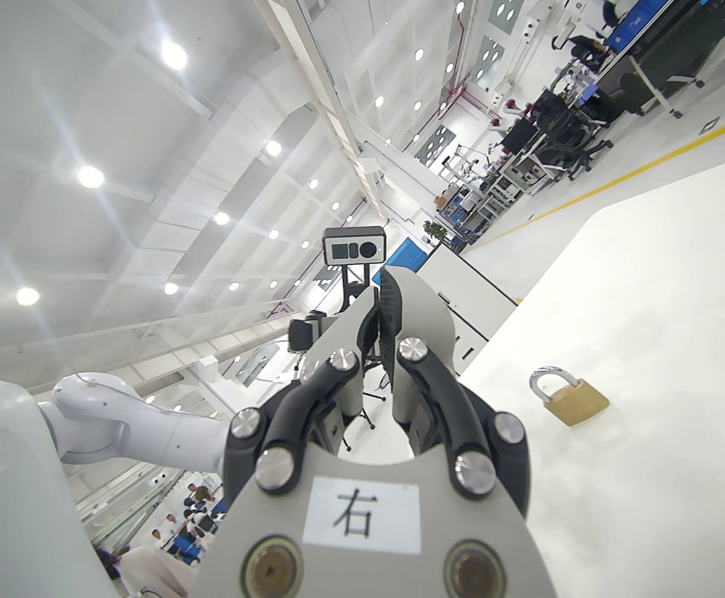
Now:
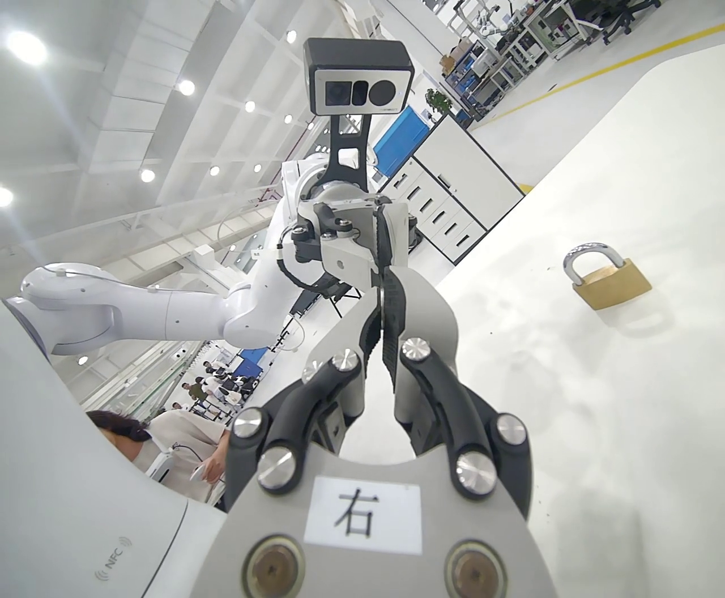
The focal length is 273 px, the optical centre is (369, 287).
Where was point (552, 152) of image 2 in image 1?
[540, 270]
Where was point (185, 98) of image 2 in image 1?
[219, 227]
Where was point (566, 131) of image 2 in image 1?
[549, 252]
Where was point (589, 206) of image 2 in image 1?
[556, 328]
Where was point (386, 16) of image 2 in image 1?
[388, 170]
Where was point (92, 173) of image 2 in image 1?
[119, 283]
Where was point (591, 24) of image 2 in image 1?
[556, 167]
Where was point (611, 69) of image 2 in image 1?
[578, 200]
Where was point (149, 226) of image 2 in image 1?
[160, 335]
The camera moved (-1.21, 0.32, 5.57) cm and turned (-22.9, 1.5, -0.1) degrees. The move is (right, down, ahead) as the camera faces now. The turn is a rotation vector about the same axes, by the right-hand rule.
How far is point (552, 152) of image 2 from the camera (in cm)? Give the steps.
Match in image 1: (540, 270)
Lens distortion: small
Without the rotation = (540, 270) rotated by (22.9, -1.5, 0.1) degrees = (549, 153)
Parallax in x = 549 - 552 = -3 px, too small to triangulate
Depth ≈ 220.5 cm
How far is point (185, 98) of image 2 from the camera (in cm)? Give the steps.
Match in image 1: (219, 227)
Lens distortion: too large to triangulate
Depth ≈ 307.7 cm
